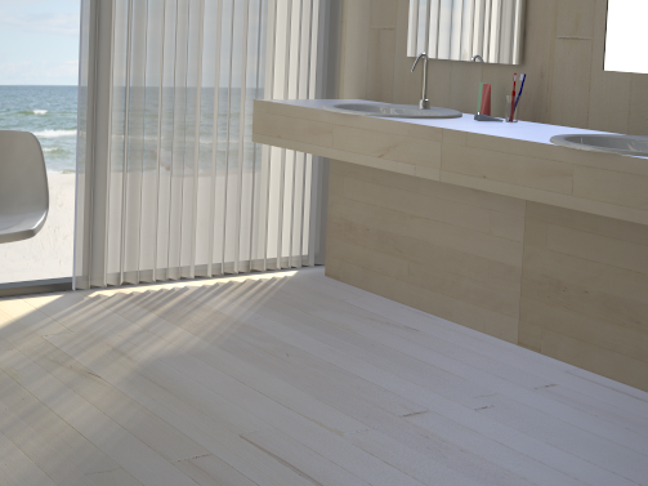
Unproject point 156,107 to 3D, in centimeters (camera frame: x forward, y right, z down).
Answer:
(451, -66, -54)

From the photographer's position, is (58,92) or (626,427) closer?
(626,427)

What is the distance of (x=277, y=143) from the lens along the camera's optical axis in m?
4.54

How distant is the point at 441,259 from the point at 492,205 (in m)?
0.37

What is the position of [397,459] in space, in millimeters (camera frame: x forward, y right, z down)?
(2974, 187, 544)

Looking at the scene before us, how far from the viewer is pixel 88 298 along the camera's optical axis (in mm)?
4470

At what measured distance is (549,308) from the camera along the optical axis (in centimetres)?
392

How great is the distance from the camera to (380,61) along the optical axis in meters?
4.81

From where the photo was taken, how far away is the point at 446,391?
139 inches

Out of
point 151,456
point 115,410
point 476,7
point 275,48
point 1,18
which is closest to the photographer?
point 151,456

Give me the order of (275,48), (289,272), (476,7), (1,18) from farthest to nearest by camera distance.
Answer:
(1,18) > (289,272) > (275,48) > (476,7)

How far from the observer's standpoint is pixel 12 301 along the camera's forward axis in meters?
4.38

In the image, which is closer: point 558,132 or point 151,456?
point 151,456

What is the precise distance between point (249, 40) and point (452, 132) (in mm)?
1382

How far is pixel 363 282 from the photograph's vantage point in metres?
4.80

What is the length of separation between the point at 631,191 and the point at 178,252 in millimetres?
2150

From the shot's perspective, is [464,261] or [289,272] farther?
[289,272]

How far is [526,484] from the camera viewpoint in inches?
112

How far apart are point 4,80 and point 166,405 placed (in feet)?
38.2

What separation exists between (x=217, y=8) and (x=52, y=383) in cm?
180

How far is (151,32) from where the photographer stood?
4.47 metres

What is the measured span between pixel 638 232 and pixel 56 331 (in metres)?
1.98

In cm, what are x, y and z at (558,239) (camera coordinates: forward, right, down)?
(386, 79, -1)
